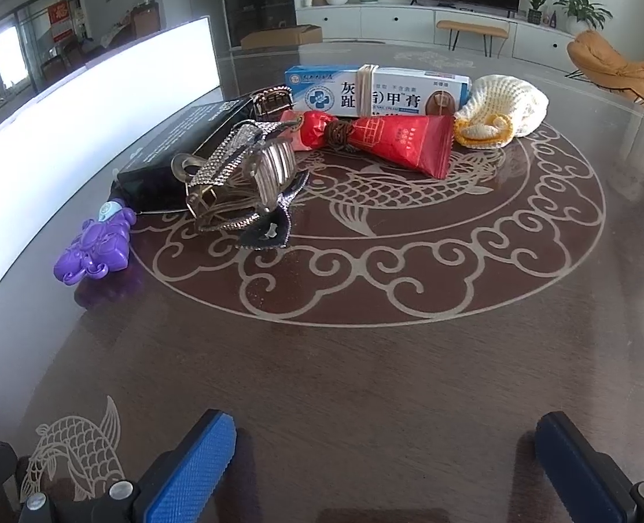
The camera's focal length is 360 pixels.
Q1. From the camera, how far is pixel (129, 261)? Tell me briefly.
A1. From the lens, pixel (129, 261) is about 19 cm away.

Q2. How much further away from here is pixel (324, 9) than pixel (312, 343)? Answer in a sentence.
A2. Along the optical axis, pixel (324, 9) is offset behind pixel (312, 343) by 234 cm.

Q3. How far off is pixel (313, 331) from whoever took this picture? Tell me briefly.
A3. Pixel (313, 331) lies at roughly 14 cm from the camera.

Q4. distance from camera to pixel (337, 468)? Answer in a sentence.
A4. As far as I can tell, pixel (337, 468) is 10 cm from the camera.

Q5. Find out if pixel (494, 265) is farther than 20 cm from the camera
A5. no

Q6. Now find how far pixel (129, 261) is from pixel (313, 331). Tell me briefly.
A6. distance from pixel (313, 331) to pixel (129, 261) is roughly 13 cm

